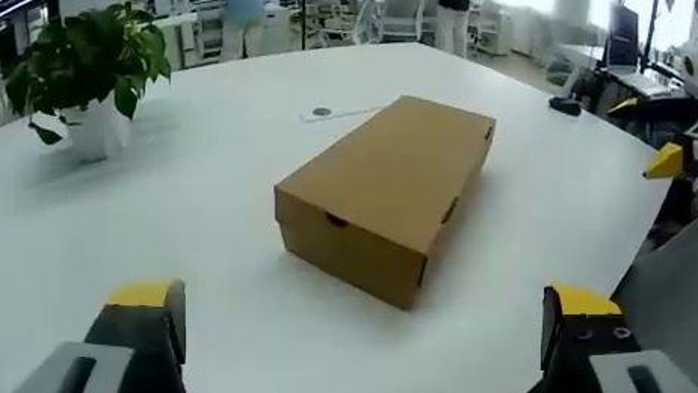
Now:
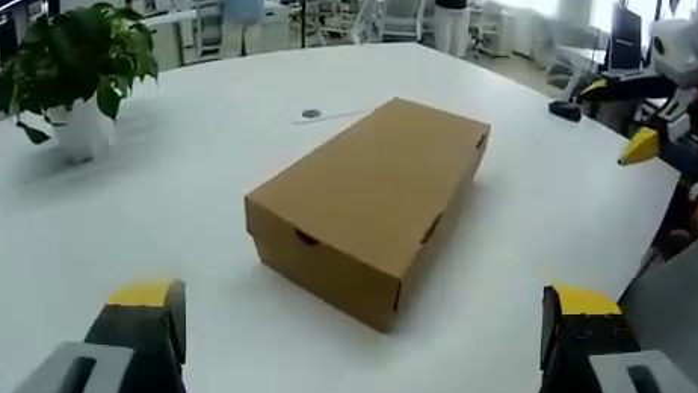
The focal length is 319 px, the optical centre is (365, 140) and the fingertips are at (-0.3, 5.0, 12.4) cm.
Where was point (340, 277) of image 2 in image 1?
[365, 259]
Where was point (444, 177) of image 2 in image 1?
[457, 166]
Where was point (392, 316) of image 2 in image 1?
[414, 293]
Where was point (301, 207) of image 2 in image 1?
[329, 193]
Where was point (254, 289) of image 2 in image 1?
[279, 275]
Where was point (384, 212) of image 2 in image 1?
[405, 197]
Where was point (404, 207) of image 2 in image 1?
[423, 193]
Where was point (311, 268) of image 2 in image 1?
[336, 253]
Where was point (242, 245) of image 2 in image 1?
[265, 237]
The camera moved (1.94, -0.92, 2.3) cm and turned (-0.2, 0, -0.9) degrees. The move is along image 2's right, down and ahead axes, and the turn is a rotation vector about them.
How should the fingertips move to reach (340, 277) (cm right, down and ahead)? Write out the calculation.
Match in image 1: (365, 259)
Lens distortion: too large to triangulate
Depth by eye ≈ 23.9 cm
Right of the camera ≈ -2.0 cm
Down from the camera ≈ 11.0 cm
From the fingertips = (right, down, depth) - fingertips = (-2.0, 11.0, 23.9) - (-0.3, 5.0, 12.4) = (-1.7, 6.0, 11.5) cm
Is that point where the fingertips would close? no
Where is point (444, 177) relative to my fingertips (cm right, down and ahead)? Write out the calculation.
Match in image 1: (457, 166)
Lens distortion: small
With the camera's turn undone = (457, 166) rotated by (0.2, 0, 0.9) degrees = (457, 166)
Disparity in x = 457 - 444 = 13 px
Pixels from centre = 457 - 365 = 92 px
Depth = (focal length * move right - pixels from centre * move ahead) / disparity = (319 * 1.94 - 92 * 2.3) / 13 = (618.86 - 211.6) / 13 = 407.26 / 13 = 31.3 cm
Right of the camera ≈ 8.0 cm
Down from the camera ≈ 3.8 cm
From the fingertips = (right, down, depth) - fingertips = (8.0, 3.8, 31.3) - (-0.3, 5.0, 12.4) = (8.3, -1.2, 18.9) cm
Is that point where the fingertips would close? no
